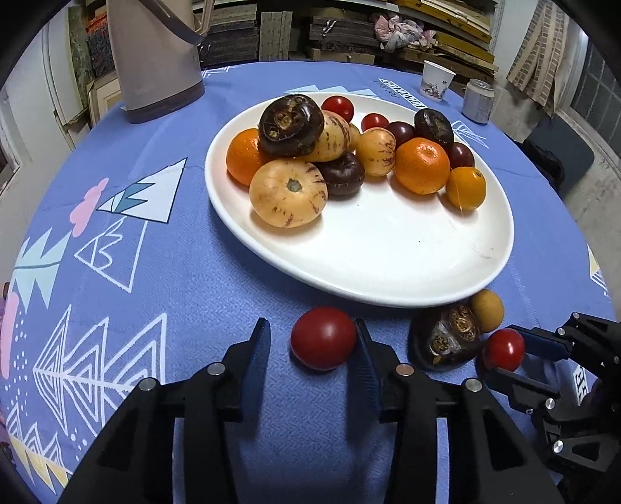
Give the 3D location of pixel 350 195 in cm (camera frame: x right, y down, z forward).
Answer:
(2.9, -5.1, 17.3)

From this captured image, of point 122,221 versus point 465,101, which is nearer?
point 122,221

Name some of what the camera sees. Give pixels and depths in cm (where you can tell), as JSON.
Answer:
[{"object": "white plate", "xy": [387, 248], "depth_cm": 15.1}, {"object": "paper cup", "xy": [436, 79], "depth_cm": 32.4}, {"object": "red tomato", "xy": [324, 337], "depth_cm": 10.0}, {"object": "can", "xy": [479, 100], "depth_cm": 29.8}, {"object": "tall beige jug", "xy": [150, 57]}]

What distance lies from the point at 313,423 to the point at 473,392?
79 mm

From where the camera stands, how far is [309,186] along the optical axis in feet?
0.440

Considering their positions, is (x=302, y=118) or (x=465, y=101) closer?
(x=302, y=118)

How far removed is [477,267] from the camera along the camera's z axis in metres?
0.128

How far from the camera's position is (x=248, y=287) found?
139mm

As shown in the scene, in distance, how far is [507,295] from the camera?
0.144 m

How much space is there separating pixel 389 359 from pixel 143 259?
17.0 centimetres

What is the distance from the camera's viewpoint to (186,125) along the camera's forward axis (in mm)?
250

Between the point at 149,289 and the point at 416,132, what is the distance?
0.789 feet

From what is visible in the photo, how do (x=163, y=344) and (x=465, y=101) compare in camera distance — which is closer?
(x=163, y=344)

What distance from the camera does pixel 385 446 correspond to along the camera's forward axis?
0.094 meters

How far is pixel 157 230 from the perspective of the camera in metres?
0.157

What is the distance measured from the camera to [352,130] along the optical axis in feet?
0.563

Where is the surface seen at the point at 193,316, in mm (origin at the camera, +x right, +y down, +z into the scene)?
(-69, 31, 126)

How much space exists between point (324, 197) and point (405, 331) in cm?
9.4
